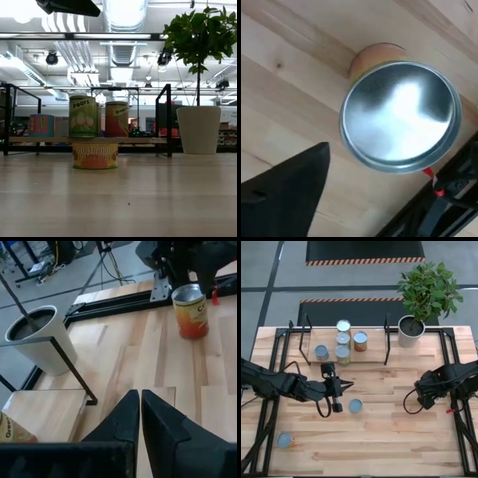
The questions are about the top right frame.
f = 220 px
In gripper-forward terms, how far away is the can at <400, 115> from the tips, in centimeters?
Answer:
approx. 2.3 centimeters
